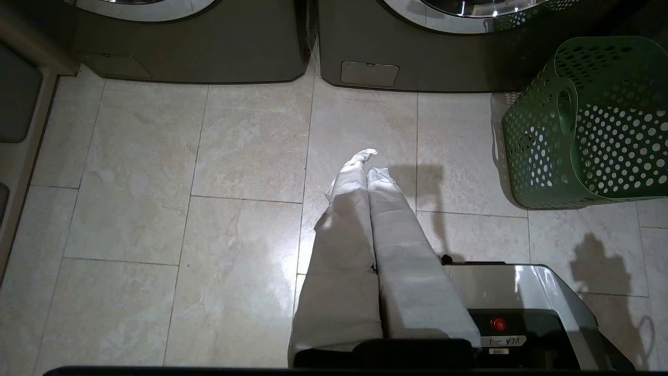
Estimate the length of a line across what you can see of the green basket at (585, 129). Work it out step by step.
Physical size ≈ 39.8 cm
Opposite edges: (585, 37), (585, 205)
Apparent size = 205 - 37 = 168 px
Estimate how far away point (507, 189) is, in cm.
104.0
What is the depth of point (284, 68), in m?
1.030
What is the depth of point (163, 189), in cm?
104.1
